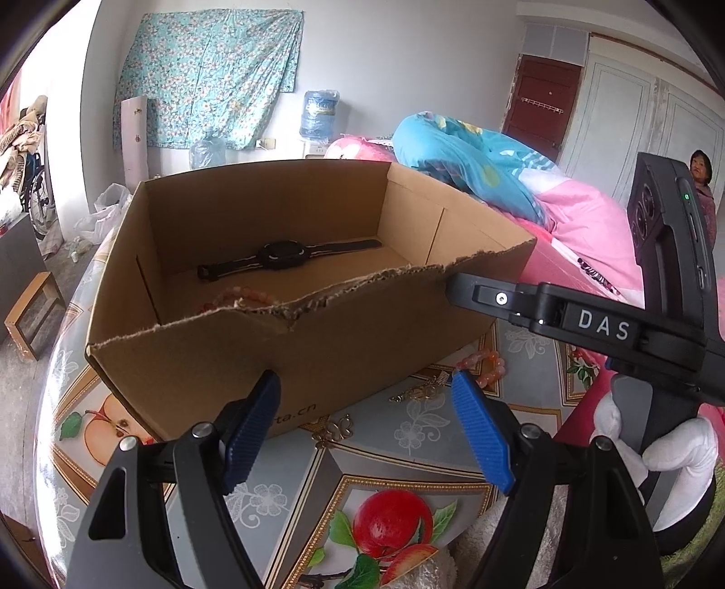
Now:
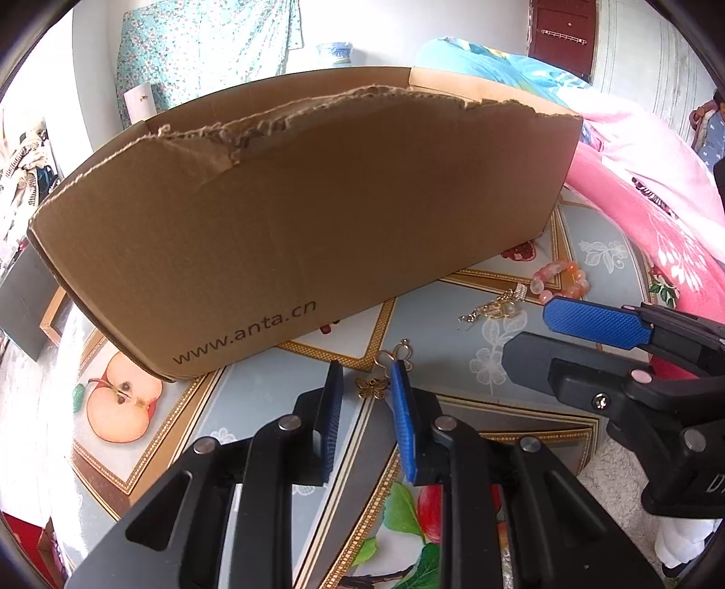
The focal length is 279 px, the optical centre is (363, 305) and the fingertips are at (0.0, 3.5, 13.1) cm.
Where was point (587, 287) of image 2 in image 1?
[503, 372]
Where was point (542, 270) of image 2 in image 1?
[465, 360]
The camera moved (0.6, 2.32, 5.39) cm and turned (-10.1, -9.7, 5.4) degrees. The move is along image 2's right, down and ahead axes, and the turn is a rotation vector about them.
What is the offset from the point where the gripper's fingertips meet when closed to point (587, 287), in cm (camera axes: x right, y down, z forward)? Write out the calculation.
Match in image 1: (503, 372)
Lens distortion: too large to triangulate
Depth by eye ≈ 15.6 cm
Right of the camera ≈ 16.5 cm
Down from the camera ≈ -1.4 cm
Offset = (right, down, depth) - fingertips = (16.5, -1.4, 15.6) - (0.0, 3.5, 13.1) = (16.5, -4.9, 2.5) cm
If I closed now, would that point be between the fingertips? no
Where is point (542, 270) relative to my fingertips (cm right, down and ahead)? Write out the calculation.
Match in image 1: (465, 360)
Lens distortion: too large to triangulate
Depth by eye ≈ 16.4 cm
Right of the camera ≈ 12.5 cm
Down from the camera ≈ -2.5 cm
Offset = (right, down, depth) - fingertips = (12.5, -2.5, 16.4) - (0.0, 3.5, 13.1) = (12.5, -6.0, 3.3) cm
If I closed now, would that point be between the fingertips? no
